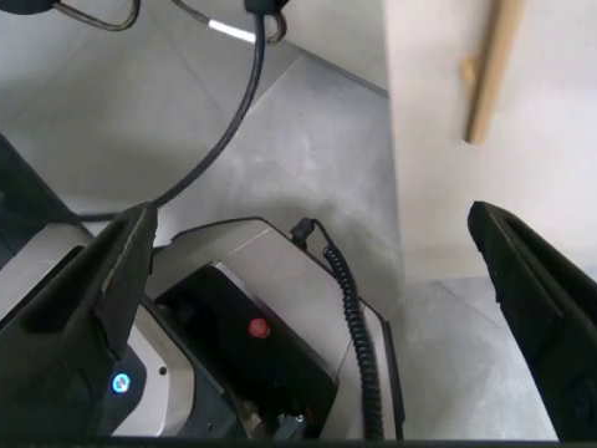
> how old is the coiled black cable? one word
Unknown
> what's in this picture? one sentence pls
A view down between two black gripper fingers at a grey tiled floor, with part of a white and black machine with a coiled black cable at the bottom, and a pale surface with a wooden stick on it at the right.
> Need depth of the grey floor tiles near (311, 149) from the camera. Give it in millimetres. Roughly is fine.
856 mm
